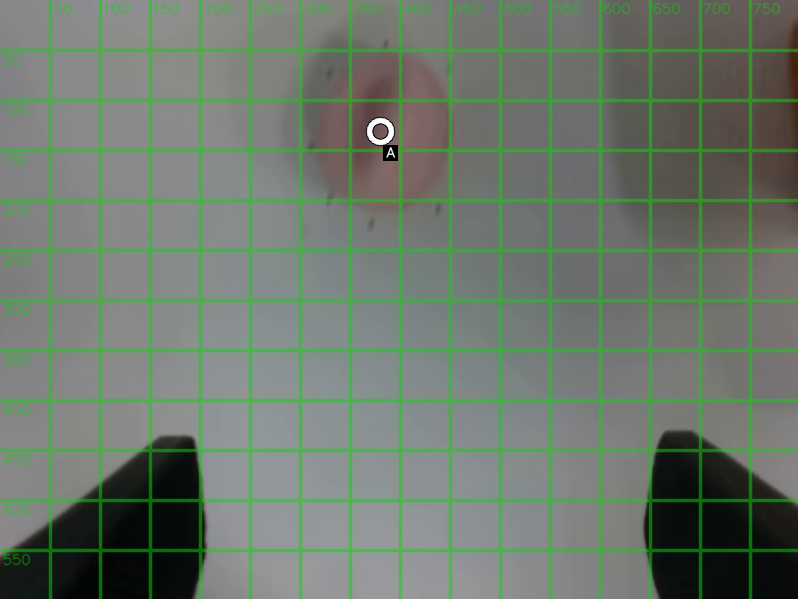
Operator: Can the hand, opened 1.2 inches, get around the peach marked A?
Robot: No
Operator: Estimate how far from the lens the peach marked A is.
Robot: 12.5 inches
